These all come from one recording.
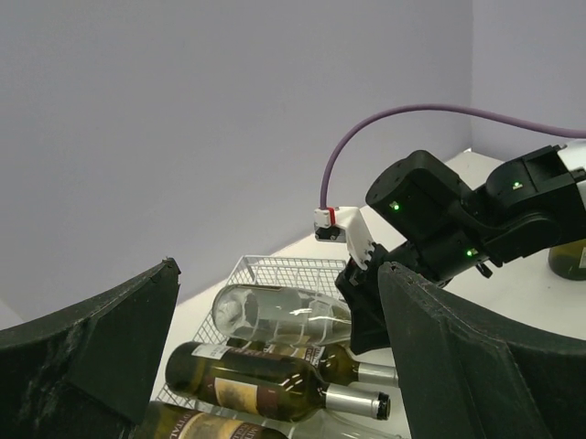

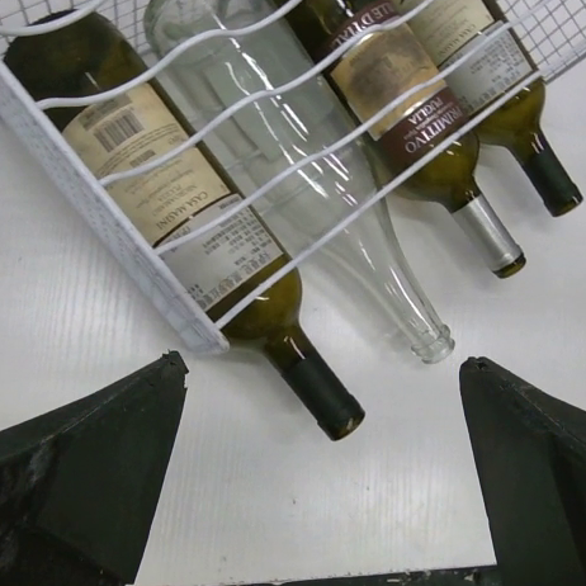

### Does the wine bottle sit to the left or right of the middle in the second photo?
right

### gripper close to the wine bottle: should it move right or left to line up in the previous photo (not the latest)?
left

